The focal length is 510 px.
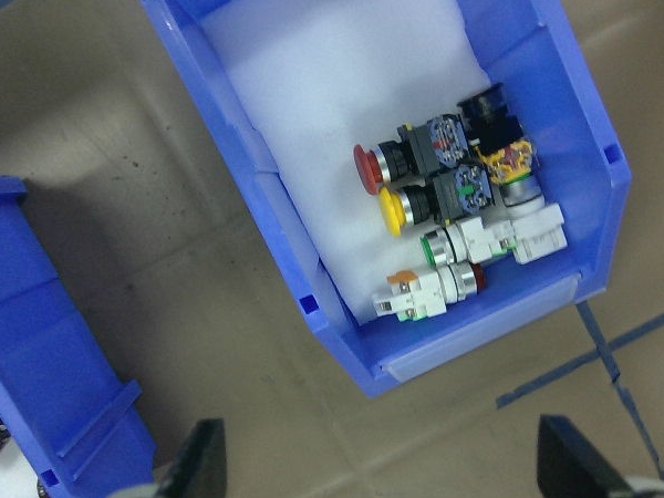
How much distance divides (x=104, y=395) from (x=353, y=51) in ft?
1.036

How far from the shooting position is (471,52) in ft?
1.219

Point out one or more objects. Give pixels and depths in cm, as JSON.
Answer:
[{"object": "switch bin", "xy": [350, 343], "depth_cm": 32.8}]

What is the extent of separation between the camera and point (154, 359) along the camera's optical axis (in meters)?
0.415

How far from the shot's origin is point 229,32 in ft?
1.210

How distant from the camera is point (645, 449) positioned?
1.404 ft

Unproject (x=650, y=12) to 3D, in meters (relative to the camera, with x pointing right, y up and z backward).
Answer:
(0.240, 0.178, -0.376)

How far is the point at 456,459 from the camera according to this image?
0.428 metres

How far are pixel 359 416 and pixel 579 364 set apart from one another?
18.6cm

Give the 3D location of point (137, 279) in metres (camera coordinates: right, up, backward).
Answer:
(-0.153, -0.024, -0.407)

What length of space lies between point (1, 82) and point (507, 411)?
47.2 cm

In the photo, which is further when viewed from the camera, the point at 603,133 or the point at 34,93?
the point at 34,93

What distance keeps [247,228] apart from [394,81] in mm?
158

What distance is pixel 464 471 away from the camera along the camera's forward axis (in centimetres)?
42.9

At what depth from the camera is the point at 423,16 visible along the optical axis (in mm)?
370

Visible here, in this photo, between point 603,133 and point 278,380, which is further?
point 278,380

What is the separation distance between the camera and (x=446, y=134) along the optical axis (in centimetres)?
34.6
